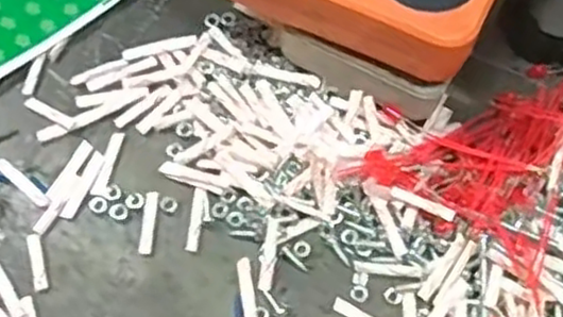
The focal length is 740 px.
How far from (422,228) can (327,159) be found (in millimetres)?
48

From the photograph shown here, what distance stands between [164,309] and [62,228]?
2.20 inches

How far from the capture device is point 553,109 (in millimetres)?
320

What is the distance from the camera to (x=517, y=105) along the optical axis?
323 mm

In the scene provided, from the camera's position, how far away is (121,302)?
305 mm

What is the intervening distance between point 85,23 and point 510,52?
0.660 ft

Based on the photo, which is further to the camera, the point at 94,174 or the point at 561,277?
the point at 94,174

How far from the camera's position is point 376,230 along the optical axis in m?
0.309

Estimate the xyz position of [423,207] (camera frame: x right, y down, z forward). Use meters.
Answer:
(0.059, 0.020, 0.300)

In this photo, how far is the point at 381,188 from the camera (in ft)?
0.997

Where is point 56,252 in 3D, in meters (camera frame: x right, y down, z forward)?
(-0.092, 0.039, 0.313)

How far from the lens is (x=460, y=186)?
0.303 metres

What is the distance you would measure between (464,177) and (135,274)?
142 millimetres

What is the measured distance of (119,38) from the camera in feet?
1.157

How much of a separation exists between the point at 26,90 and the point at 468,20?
200 mm

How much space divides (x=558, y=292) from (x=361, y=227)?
3.25 inches

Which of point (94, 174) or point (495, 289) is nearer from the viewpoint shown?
point (495, 289)

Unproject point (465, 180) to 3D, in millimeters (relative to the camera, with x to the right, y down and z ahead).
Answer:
(78, 9, 305)

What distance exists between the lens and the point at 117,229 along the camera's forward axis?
1.041ft

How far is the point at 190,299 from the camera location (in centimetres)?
30.5
